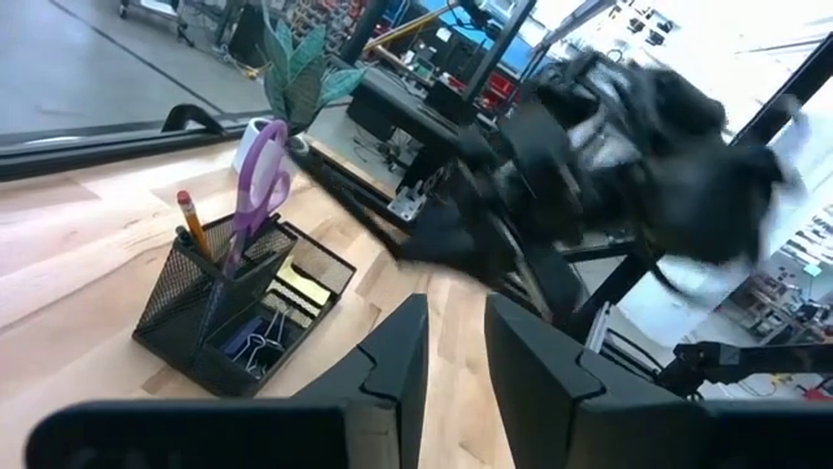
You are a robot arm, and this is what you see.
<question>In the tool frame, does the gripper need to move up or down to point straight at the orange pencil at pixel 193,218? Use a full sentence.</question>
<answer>In the gripper's own frame, the vertical direction toward the orange pencil at pixel 193,218 is down.</answer>
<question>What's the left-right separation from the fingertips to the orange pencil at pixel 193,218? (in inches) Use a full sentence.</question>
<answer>Measured left/right from the fingertips, the orange pencil at pixel 193,218 sits 6.5 in left.</answer>
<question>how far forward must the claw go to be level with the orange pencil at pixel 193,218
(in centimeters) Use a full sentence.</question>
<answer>For the fingertips to be even with the orange pencil at pixel 193,218, the arm must advance 17.6 cm.</answer>
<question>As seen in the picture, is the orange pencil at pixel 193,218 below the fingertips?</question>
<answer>No.</answer>
